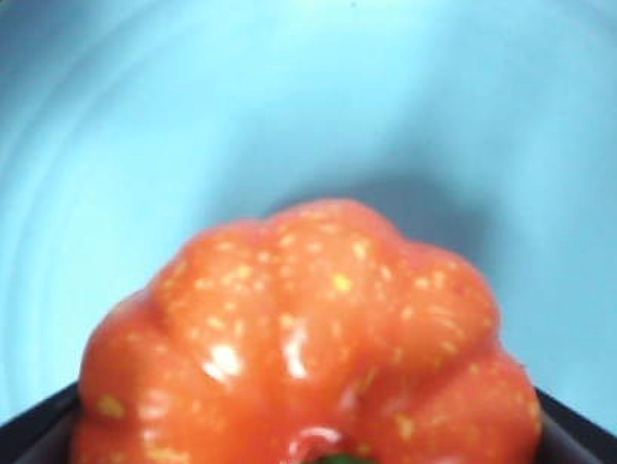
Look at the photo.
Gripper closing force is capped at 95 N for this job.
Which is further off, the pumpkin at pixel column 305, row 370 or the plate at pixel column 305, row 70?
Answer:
In terms of distance to the camera, between the pumpkin at pixel column 305, row 370 and the plate at pixel column 305, row 70 the larger belongs to the plate.
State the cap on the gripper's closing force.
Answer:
95 N
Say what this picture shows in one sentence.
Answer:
A shiny, ribbed orange pumpkin with yellow speckles sits between dark gripper jaws in front of a light blue round surface.
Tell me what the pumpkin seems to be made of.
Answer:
It looks like shiny plastic or painted foam.
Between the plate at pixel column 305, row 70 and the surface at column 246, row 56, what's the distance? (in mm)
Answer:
A straight line from the plate at pixel column 305, row 70 to the surface at column 246, row 56 would be 14 millimetres long.
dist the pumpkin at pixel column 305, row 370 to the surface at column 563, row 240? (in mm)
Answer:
The straight-line distance between the pumpkin at pixel column 305, row 370 and the surface at column 563, row 240 is 81 millimetres.
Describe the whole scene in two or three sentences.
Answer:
A glossy orange pumpkin with yellow flecks and a bit of green at its center fills the lower part of the view. Parts of a black gripper show at the bottom corners. Behind it is a pale blue surface with curved rim lines, like a plate or shallow dish, with a soft shadow on it.
